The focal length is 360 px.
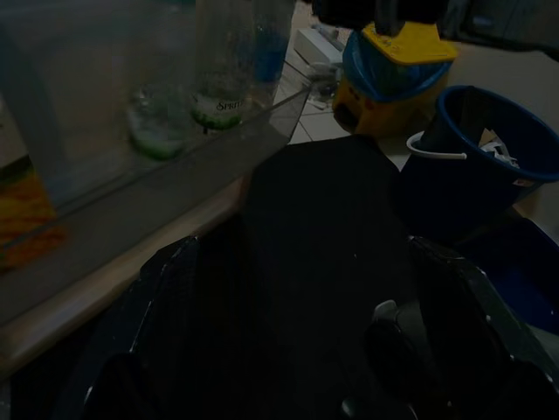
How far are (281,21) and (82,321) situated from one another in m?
0.484

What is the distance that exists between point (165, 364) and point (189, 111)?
0.303 metres

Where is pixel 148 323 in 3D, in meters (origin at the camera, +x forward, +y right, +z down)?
(0.071, -0.027, 0.023)

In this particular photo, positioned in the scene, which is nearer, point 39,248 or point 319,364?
point 39,248

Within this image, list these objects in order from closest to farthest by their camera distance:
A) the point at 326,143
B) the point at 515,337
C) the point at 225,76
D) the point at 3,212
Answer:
the point at 515,337
the point at 3,212
the point at 225,76
the point at 326,143

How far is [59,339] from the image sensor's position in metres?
0.501

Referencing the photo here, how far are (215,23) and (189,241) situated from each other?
238 millimetres

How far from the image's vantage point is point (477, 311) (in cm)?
7.3

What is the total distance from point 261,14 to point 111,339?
0.987ft

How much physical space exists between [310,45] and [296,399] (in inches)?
39.30

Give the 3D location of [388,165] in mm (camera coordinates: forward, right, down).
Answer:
(980, 294, -119)

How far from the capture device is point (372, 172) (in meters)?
0.948

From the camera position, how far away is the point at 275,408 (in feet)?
1.769

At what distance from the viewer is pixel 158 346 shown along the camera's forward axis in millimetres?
74

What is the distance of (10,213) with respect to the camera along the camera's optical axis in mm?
213

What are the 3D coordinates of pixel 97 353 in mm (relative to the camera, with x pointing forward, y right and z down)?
(64, -33, 26)

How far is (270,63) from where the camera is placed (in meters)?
0.342

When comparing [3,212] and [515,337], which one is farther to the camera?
[3,212]

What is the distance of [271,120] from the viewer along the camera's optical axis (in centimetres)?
38.3

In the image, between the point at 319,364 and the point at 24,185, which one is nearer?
the point at 24,185

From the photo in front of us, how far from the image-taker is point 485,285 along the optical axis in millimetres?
78

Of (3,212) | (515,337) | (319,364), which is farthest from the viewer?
(319,364)

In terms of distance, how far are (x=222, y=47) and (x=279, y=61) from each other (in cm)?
7.3
